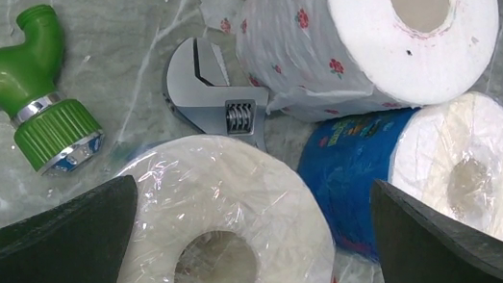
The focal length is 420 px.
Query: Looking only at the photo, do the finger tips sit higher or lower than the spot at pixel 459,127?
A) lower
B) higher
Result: A
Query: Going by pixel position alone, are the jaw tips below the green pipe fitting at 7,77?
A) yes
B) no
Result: A
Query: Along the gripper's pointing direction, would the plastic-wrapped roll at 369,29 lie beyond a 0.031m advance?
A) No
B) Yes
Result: B
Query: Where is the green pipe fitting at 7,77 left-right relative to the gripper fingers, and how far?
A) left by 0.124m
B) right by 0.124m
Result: A
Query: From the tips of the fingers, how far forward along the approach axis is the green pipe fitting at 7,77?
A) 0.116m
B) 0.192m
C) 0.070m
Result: C
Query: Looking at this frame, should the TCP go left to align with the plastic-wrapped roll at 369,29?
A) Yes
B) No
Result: B
